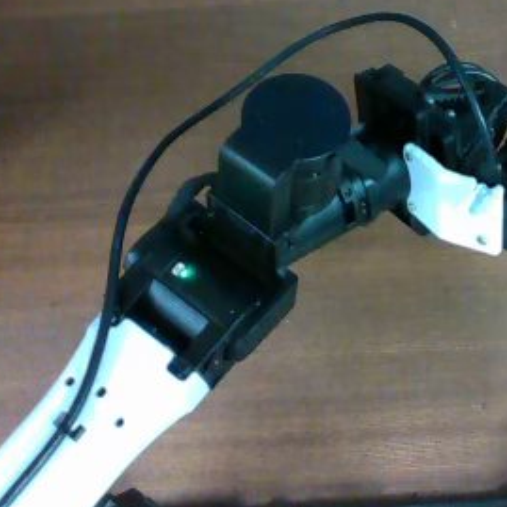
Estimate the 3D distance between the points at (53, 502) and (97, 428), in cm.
3.8
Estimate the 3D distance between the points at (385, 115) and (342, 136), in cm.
10.5
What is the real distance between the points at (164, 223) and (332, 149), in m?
0.120
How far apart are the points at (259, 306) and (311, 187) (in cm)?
7.2
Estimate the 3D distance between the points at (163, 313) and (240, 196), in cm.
7.5
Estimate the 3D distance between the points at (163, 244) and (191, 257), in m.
0.017
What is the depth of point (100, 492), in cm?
44.6
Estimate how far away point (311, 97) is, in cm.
44.5
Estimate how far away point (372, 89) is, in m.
0.533
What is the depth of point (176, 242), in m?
0.467
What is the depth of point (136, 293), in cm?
45.3
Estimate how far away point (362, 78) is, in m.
0.536
